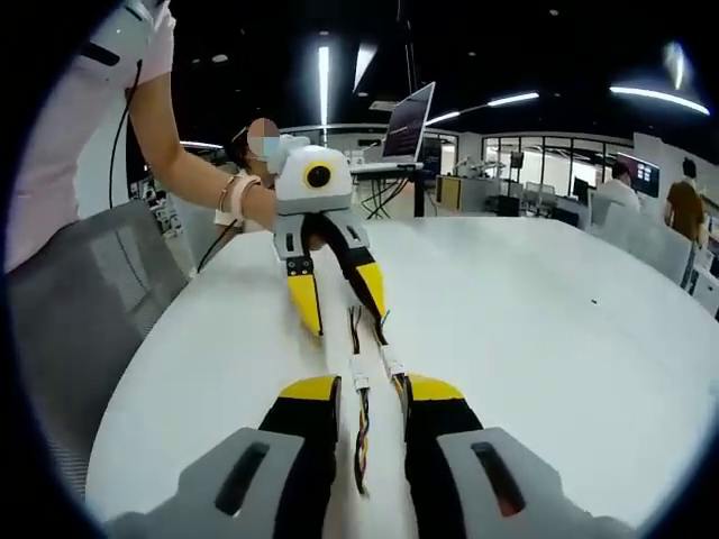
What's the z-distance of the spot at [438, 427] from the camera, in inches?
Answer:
3 inches
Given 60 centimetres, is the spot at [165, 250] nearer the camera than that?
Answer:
yes
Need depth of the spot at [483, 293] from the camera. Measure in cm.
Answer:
27 centimetres
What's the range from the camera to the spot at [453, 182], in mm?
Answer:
4473 millimetres
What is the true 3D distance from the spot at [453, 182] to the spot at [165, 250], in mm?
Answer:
5071 millimetres
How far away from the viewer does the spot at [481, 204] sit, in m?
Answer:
4.62 metres
